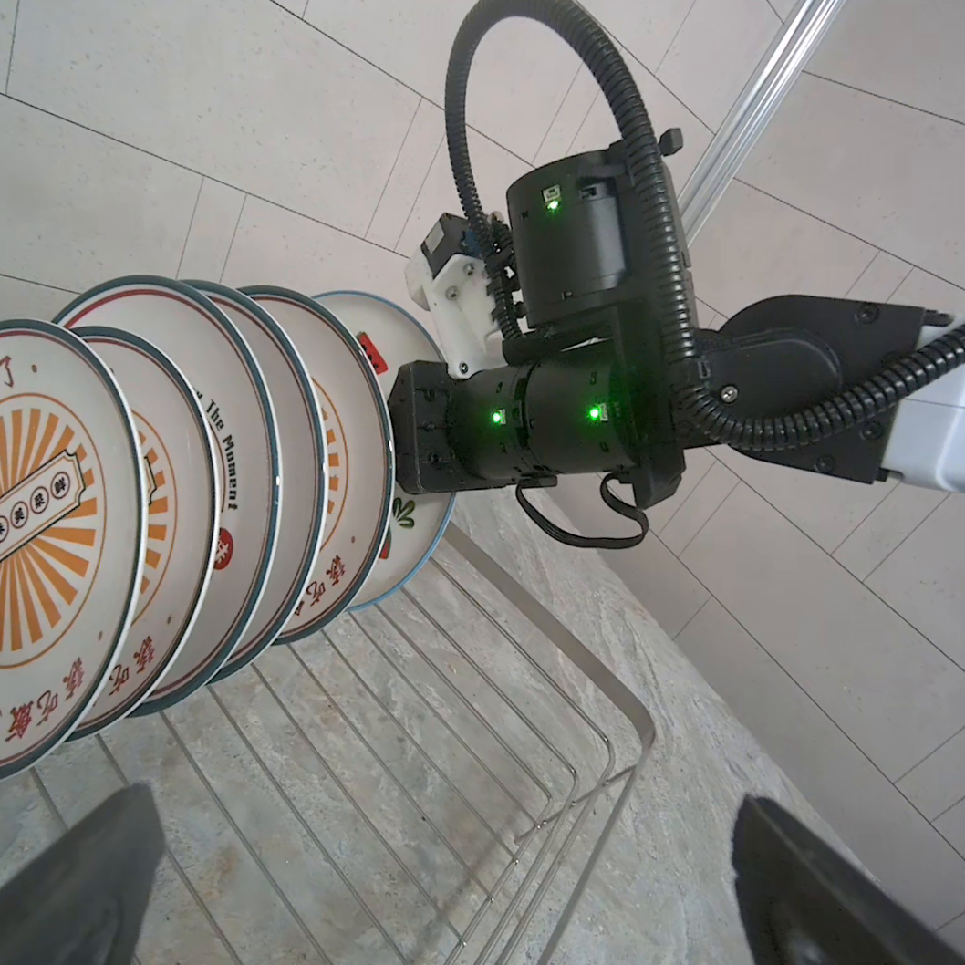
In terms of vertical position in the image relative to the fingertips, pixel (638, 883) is further down.
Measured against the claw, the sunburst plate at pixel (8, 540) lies left.
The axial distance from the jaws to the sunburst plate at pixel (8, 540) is 172 millimeters.
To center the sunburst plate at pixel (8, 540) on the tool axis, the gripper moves 191 millimeters to the left and 60 millimeters down.
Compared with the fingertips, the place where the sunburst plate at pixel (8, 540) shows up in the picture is higher.
